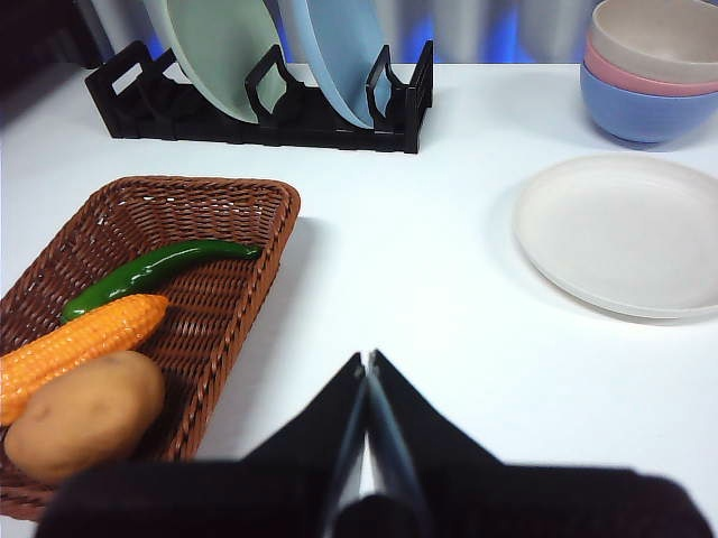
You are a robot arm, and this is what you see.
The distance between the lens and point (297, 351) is 401mm.
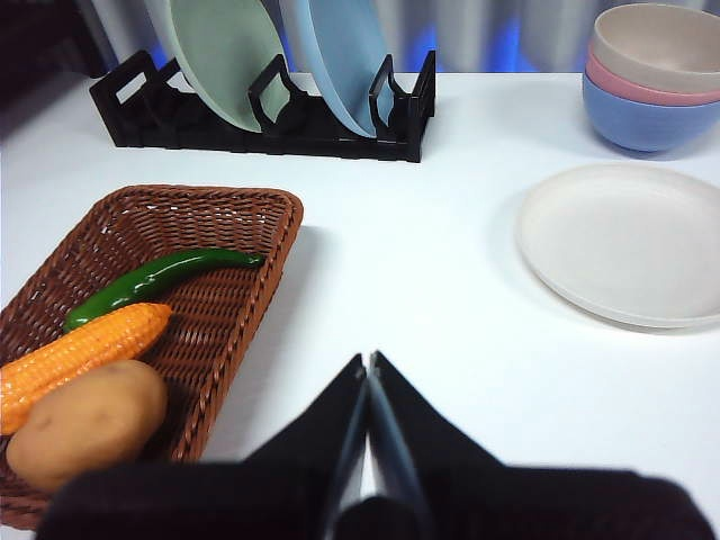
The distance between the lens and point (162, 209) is 474mm.
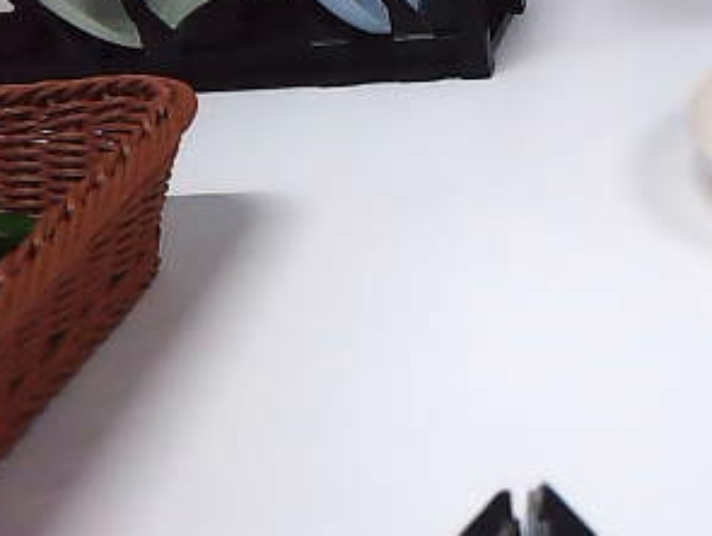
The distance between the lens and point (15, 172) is 463mm.
